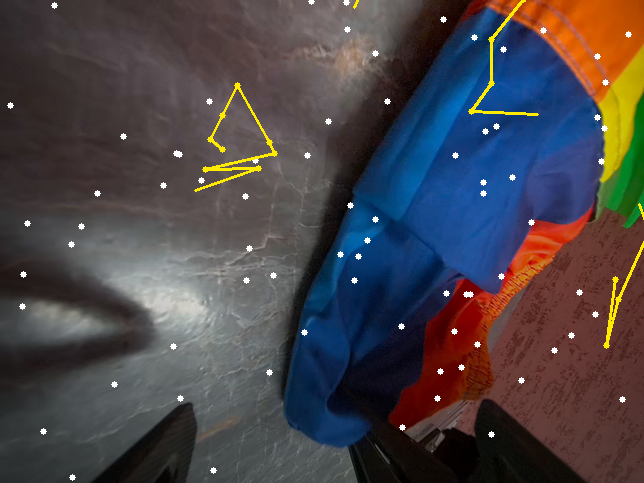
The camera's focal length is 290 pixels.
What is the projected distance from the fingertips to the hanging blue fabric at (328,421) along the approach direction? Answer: 3.1 centimetres.
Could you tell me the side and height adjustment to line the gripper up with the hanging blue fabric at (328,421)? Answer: 0.2 centimetres to the left and 4.5 centimetres down.
